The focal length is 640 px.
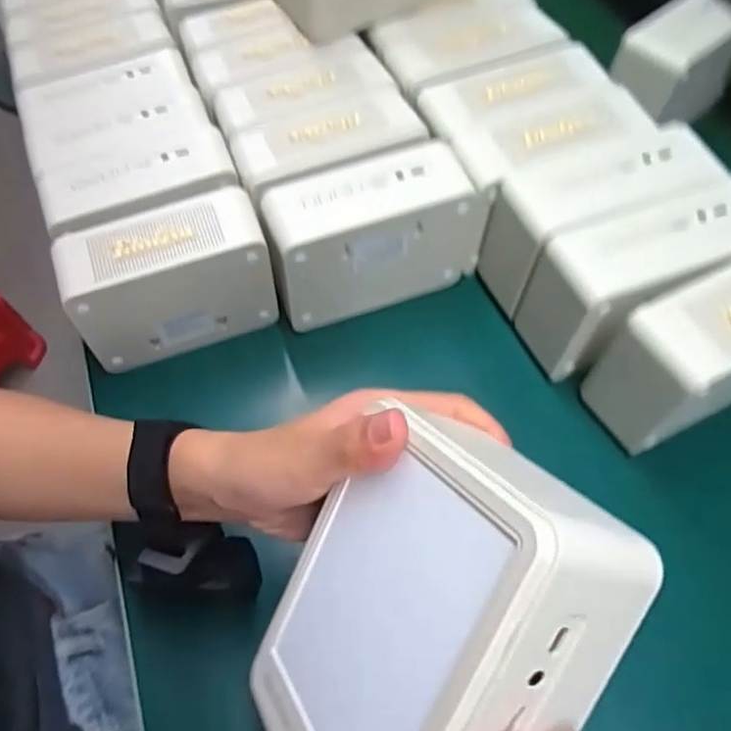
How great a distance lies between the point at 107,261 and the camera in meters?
0.399

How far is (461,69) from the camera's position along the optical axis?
0.491 meters

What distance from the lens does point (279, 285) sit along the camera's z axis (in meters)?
0.445

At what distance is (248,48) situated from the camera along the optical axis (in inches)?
19.89

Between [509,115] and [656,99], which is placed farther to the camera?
[656,99]

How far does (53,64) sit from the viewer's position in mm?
498

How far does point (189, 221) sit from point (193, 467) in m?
0.189

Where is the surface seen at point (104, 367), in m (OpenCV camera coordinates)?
(-0.195, 0.002, 0.456)

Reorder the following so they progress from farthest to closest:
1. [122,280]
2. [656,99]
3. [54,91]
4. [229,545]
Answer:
[656,99]
[54,91]
[122,280]
[229,545]

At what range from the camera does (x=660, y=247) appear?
408 millimetres

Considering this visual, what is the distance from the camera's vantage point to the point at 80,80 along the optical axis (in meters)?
0.486

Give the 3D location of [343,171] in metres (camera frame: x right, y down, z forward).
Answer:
(-0.017, -0.133, 0.437)

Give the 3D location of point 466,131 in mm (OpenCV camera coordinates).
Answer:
(69, -165, 459)

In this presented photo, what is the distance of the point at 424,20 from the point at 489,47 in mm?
65

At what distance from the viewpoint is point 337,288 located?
46.1 centimetres

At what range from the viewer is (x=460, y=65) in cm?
49.2

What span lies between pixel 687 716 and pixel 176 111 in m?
0.567

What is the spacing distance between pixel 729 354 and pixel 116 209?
38.3 cm

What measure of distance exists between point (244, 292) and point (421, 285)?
13.7cm

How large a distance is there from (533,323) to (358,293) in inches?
5.04

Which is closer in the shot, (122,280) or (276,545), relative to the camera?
(276,545)

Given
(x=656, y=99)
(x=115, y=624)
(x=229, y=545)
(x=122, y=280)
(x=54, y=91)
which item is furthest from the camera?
(x=656, y=99)

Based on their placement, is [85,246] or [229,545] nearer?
[229,545]
